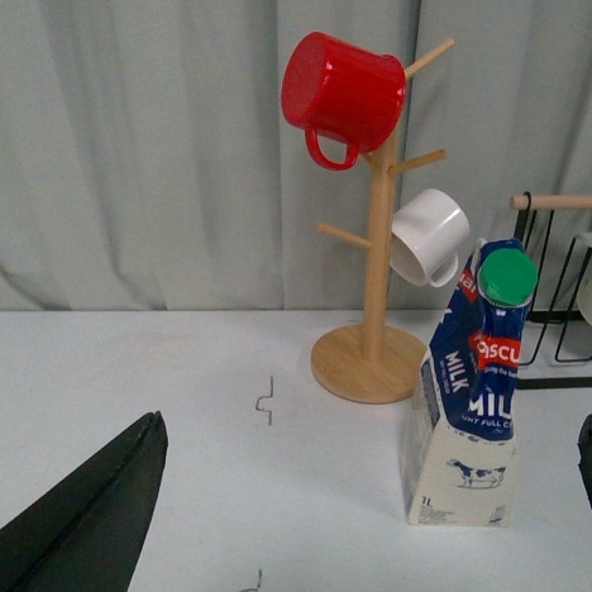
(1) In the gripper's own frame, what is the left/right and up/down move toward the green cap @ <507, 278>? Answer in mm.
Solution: Right by 93mm; down by 50mm.
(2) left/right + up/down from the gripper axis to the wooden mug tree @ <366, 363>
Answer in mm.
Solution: Right by 41mm; down by 232mm.
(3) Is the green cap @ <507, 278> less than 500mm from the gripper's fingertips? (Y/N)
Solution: Y.
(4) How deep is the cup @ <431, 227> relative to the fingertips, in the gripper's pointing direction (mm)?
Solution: Approximately 350mm.
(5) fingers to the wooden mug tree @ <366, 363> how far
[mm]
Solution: Approximately 413mm.
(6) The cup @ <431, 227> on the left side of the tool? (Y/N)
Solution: N.
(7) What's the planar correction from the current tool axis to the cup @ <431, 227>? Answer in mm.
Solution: Right by 94mm; down by 91mm.
